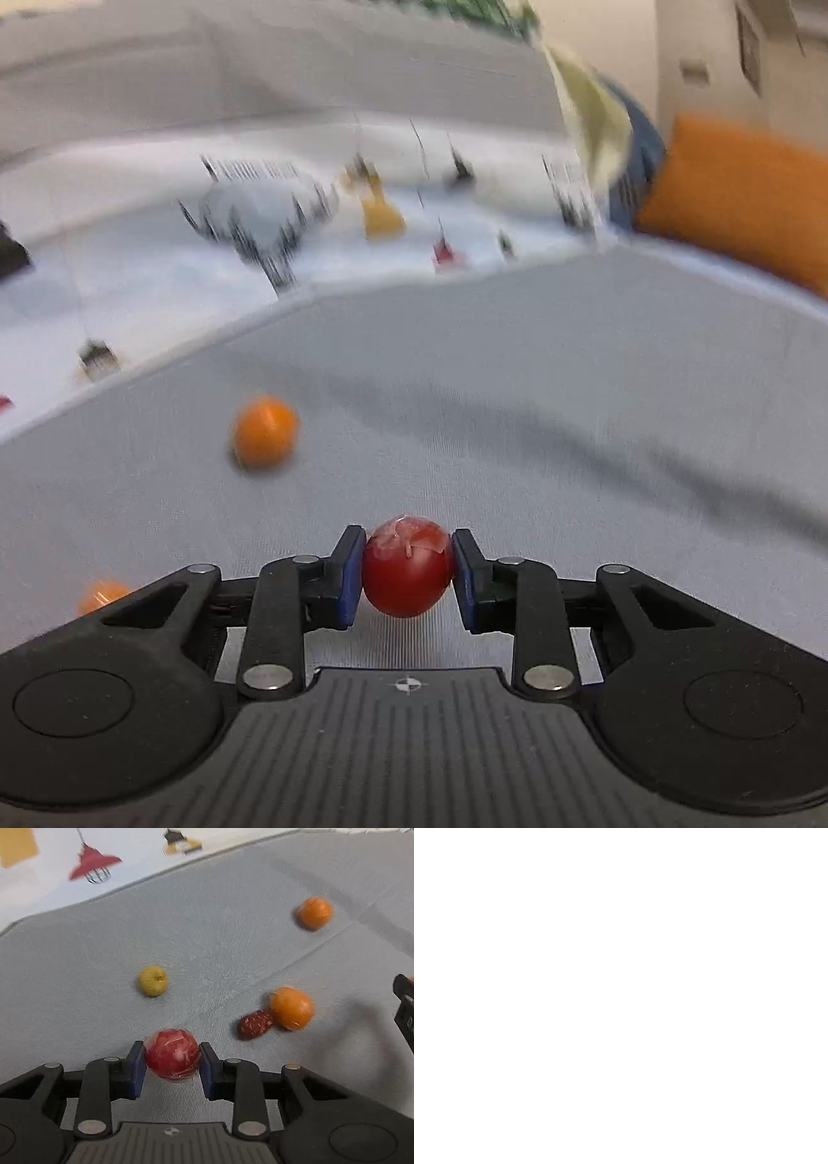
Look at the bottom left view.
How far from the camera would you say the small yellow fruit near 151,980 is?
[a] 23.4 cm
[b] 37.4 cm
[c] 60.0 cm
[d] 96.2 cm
[a] 23.4 cm

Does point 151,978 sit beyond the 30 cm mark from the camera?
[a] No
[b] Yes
[a] No

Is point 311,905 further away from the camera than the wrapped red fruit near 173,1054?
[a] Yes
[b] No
[a] Yes

